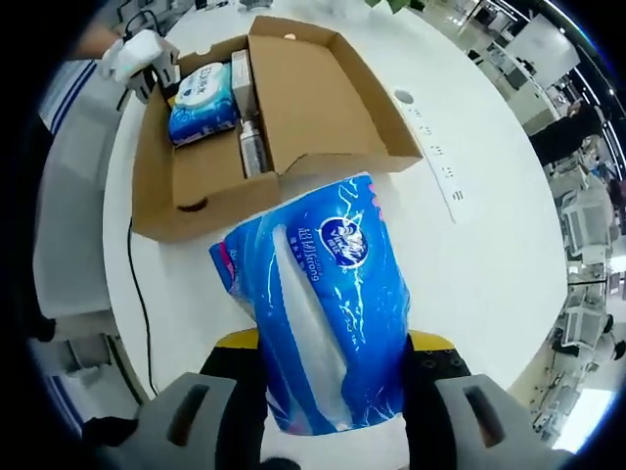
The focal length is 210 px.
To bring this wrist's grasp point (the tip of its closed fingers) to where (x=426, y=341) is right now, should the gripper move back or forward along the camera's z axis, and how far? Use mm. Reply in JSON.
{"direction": "back", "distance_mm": 43}

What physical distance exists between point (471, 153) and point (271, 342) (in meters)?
0.444

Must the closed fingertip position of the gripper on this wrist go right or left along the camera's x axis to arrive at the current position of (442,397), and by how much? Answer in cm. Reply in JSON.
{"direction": "right", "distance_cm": 2.6}

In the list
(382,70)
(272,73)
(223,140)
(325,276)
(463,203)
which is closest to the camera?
(325,276)

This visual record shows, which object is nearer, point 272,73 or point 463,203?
point 272,73

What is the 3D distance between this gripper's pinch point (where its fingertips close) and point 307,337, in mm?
63

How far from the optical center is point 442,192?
0.281m

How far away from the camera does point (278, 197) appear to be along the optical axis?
0.194 m

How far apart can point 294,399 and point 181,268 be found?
220mm

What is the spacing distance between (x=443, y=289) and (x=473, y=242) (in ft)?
0.333

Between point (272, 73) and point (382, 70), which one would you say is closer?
point (272, 73)

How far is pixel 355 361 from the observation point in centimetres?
6.9

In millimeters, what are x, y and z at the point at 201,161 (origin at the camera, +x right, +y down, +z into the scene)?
(-176, -107, 228)

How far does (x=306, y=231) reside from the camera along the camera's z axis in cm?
7.6

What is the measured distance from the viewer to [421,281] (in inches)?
9.90

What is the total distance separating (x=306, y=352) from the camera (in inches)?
2.76

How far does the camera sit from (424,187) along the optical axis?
27.6 centimetres

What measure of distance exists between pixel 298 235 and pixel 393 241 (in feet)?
0.657

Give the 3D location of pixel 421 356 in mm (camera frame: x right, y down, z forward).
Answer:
(40, 51, 73)

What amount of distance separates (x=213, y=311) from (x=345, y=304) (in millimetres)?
206

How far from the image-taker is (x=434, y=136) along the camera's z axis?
300 millimetres

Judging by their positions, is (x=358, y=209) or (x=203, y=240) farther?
(x=203, y=240)

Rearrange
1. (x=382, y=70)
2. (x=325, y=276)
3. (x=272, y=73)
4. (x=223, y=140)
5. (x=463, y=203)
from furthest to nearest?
(x=382, y=70) > (x=463, y=203) > (x=223, y=140) > (x=272, y=73) > (x=325, y=276)

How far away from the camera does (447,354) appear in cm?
7.1

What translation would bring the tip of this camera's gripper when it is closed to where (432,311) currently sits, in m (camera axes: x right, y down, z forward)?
(0.131, 0.045, 0.120)

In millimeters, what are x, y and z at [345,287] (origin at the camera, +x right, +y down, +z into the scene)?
(6, 17, 72)

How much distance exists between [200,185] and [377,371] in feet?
0.891
